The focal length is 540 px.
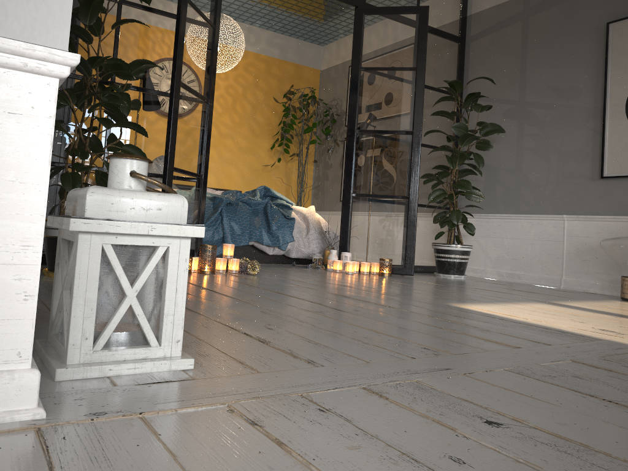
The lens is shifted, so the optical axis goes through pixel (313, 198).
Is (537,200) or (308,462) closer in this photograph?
(308,462)

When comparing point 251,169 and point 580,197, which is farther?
point 251,169

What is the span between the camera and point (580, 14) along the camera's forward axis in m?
4.50

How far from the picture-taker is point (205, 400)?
1010 millimetres

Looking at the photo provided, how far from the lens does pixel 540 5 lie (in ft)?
15.9

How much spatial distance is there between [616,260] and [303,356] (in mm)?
3093

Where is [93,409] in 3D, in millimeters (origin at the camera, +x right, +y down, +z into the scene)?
(-373, 357, 919)

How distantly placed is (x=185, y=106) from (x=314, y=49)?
4.49m

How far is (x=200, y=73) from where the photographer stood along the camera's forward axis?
12.4 feet

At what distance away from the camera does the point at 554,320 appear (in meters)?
2.45

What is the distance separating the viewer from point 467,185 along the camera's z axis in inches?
175

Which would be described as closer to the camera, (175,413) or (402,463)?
(402,463)

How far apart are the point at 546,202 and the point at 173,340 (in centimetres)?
410

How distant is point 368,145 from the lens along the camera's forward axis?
4.68 m

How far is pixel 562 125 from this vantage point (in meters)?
4.55

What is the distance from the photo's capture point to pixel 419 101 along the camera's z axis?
4.60m

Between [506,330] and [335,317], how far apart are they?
650 millimetres

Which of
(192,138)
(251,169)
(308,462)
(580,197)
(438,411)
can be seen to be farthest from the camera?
(251,169)

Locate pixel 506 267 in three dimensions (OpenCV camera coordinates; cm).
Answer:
(173, 62, 488)

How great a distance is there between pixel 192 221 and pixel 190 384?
2.77m

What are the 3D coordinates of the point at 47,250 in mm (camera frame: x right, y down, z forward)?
(-1375, 269, 2800)

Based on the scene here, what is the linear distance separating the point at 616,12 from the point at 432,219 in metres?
2.30

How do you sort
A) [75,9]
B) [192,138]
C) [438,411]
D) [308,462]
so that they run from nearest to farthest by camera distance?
[308,462], [438,411], [75,9], [192,138]
